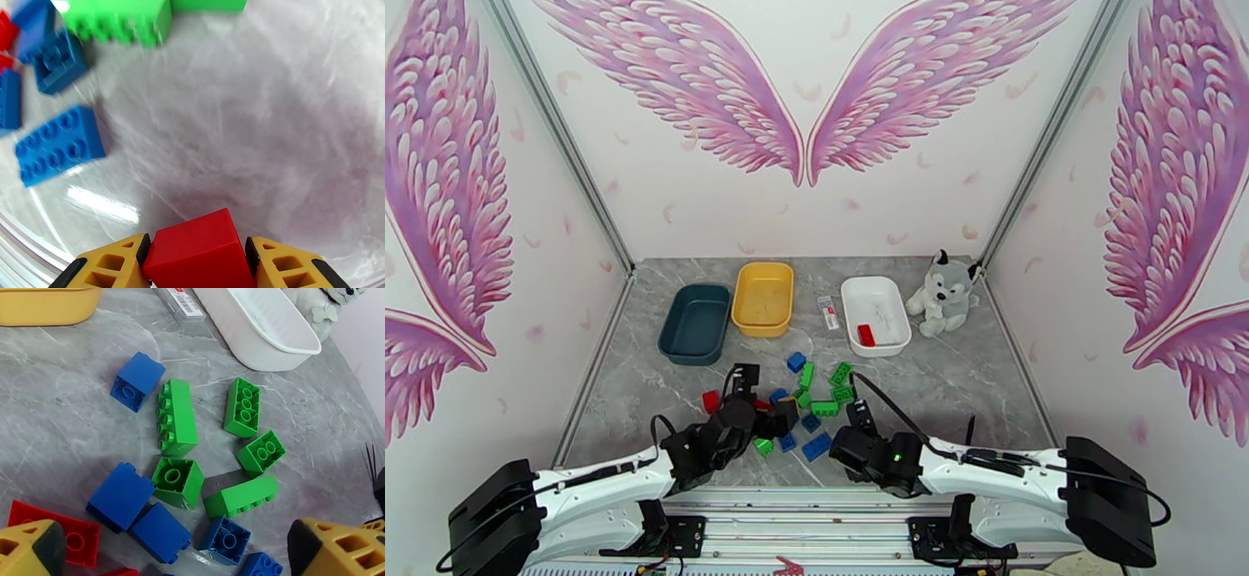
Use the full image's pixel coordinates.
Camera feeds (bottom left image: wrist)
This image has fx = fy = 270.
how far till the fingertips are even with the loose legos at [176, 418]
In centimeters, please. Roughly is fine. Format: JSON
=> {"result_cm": 13}
